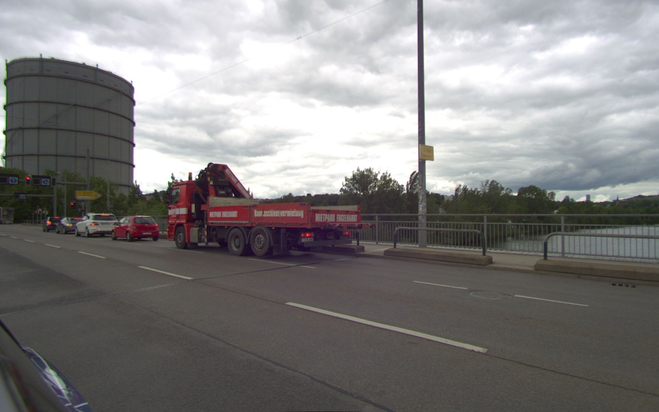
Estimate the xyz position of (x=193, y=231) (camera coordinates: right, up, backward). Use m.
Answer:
(-5.49, -1.08, -14.31)

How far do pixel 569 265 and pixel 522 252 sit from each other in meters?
3.49

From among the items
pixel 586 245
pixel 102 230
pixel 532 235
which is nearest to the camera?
pixel 586 245

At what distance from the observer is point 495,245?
1204 cm

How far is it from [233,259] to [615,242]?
11.3 metres

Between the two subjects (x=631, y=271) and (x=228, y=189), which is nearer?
(x=631, y=271)

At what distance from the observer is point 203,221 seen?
13580 mm

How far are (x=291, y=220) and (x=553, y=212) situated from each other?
820cm

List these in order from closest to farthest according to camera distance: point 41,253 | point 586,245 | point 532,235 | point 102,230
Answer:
point 586,245 → point 532,235 → point 41,253 → point 102,230

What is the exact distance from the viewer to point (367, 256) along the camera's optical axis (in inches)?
463

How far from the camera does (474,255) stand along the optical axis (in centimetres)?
958

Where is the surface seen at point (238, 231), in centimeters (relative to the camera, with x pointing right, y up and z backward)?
(-307, -91, -1215)

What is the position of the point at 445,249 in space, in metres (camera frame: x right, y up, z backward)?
(4.41, -1.59, -12.49)

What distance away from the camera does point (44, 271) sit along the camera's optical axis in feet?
28.2

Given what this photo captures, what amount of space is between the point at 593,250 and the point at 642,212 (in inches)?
61.0

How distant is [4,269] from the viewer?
29.8ft

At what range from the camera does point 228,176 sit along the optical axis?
1473cm

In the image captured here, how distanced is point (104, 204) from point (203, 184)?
4650 centimetres

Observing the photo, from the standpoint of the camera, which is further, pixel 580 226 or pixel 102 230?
pixel 102 230

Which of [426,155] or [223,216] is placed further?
[426,155]

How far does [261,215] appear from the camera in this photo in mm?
11210

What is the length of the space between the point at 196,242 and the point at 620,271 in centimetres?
1407

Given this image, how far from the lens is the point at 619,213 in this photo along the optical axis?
976 centimetres
